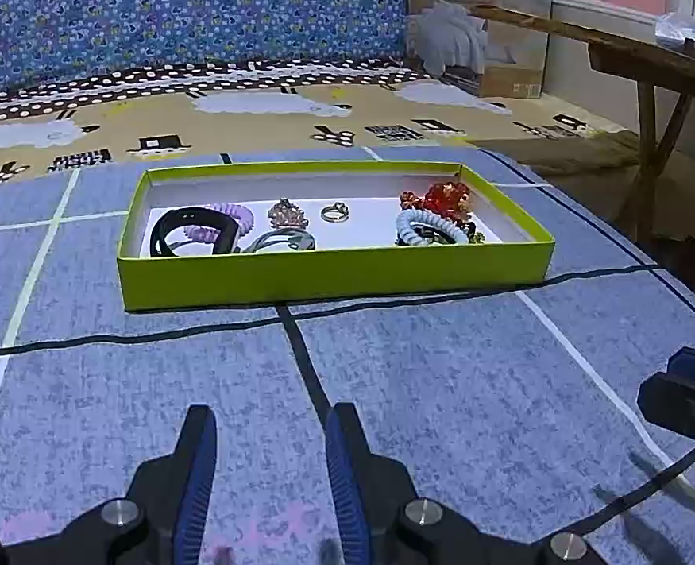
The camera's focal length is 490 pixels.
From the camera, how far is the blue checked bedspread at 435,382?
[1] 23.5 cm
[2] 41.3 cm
1
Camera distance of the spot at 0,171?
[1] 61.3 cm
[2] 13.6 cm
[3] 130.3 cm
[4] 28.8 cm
1
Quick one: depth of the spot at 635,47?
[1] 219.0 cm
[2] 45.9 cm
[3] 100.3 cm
2
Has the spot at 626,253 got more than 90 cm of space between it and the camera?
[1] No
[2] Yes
1
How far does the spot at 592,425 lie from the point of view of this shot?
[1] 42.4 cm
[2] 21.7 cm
2
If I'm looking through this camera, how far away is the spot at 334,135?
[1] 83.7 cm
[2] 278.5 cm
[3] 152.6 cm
1
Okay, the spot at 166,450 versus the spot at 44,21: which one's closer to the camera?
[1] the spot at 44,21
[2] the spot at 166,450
2
